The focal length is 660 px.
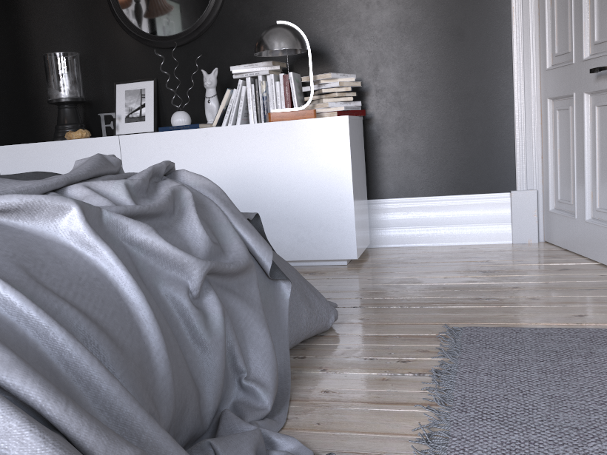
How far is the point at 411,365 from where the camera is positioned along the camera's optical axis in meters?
2.21

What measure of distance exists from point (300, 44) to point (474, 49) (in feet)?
3.79

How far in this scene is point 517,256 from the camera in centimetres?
386

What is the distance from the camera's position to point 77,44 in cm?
481

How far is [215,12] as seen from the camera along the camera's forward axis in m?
4.49

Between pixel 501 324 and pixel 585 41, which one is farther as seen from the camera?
pixel 585 41

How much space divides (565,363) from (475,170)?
91.8 inches

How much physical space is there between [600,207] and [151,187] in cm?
245

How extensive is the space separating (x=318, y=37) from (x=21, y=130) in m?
2.43

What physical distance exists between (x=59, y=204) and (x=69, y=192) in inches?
15.9

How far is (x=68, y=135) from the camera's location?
4.44 metres

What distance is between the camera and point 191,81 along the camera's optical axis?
183 inches

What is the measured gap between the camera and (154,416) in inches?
54.2

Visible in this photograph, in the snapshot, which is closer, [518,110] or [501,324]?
[501,324]

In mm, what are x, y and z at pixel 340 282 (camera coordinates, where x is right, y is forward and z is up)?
(195, 3517, -293)

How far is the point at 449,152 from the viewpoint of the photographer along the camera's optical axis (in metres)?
4.31

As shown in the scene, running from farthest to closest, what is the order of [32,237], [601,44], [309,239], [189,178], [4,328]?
[309,239] → [601,44] → [189,178] → [32,237] → [4,328]

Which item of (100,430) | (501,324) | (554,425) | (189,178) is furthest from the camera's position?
(501,324)

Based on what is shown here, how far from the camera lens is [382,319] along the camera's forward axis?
276 cm

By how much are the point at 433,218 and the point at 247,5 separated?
1913 millimetres

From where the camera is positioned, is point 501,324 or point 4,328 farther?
point 501,324

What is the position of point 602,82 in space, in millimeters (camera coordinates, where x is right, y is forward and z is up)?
(1486, 3334, 721)

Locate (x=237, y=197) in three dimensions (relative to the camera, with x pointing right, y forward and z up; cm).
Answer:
(-41, 400, 18)
